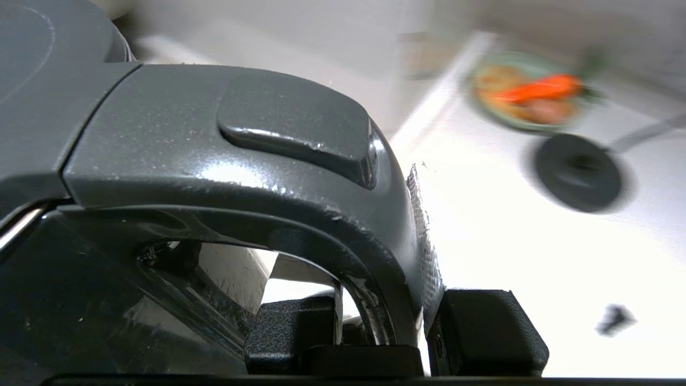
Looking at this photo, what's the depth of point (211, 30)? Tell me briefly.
From where the picture was taken, point (211, 30) is about 66.8 cm away.
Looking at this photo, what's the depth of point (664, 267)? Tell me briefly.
From where the picture was taken, point (664, 267) is about 44.0 cm away.
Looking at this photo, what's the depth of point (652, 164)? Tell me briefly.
From where the picture was taken, point (652, 164) is about 54.3 cm away.
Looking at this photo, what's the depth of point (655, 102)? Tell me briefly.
From where the picture was taken, point (655, 102) is about 59.1 cm away.
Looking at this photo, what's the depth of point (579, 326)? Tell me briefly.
From where the picture was taken, point (579, 326) is about 39.3 cm away.
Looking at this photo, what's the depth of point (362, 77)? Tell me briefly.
From where the picture was taken, point (362, 77) is about 63.7 cm away.
